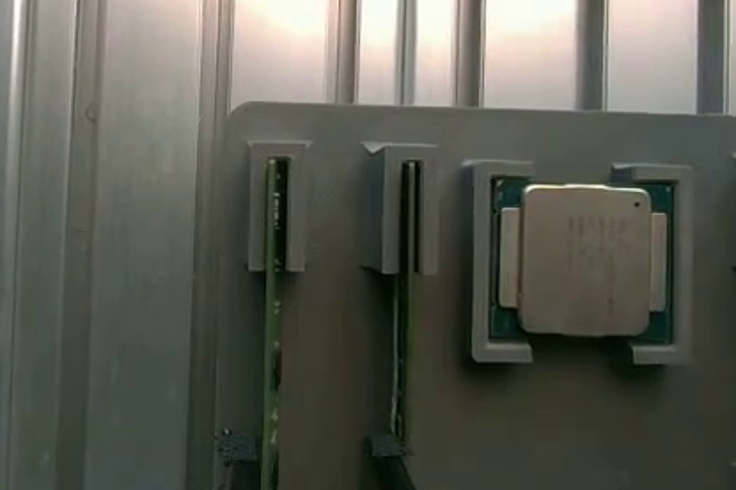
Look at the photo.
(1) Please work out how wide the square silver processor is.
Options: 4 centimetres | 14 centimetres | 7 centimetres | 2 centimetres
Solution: 4 centimetres
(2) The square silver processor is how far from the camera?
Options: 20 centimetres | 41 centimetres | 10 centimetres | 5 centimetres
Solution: 20 centimetres
